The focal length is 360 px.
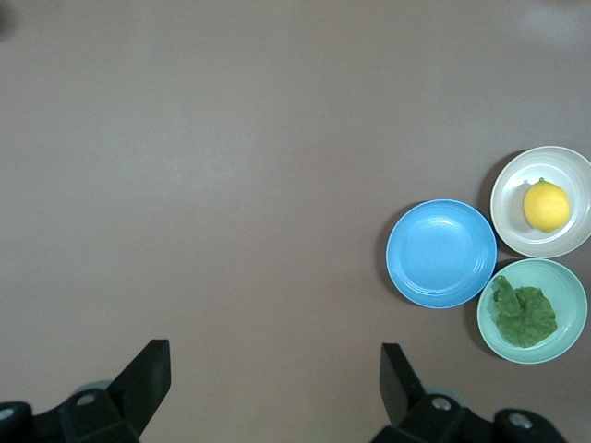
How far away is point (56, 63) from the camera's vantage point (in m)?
0.637

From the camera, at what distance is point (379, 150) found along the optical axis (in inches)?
25.35

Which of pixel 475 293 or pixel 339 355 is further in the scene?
pixel 339 355

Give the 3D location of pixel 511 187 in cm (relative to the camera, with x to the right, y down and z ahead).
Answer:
(38.3, -6.8, 63.9)

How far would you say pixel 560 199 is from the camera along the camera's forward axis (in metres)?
0.587

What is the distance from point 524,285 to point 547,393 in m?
0.221

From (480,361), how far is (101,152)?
80.9 cm

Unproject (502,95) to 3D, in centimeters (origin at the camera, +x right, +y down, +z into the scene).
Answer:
(36.4, -23.2, 63.2)

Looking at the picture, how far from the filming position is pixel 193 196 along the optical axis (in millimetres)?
656

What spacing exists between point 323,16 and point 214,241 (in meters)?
0.446

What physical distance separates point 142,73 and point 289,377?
0.626 metres

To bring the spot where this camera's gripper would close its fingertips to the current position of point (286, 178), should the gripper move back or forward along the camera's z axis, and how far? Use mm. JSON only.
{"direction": "forward", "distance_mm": 487}

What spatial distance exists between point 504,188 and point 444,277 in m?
0.192

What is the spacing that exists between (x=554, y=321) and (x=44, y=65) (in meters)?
1.028

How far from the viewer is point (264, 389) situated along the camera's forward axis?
689mm

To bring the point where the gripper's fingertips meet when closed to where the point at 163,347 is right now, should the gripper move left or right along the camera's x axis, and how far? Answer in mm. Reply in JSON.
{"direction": "left", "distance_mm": 45}

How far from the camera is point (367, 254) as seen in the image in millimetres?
661

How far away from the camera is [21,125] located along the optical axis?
25.53 inches

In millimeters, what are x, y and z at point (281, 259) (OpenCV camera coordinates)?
(-32, 64, 665)

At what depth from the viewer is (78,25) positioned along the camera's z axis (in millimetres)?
630

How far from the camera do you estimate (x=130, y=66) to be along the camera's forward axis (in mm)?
636

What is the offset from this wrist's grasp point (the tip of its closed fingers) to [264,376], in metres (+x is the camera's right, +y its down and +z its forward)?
(-0.055, 0.228, 0.523)

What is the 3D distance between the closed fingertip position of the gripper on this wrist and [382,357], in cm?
4.9
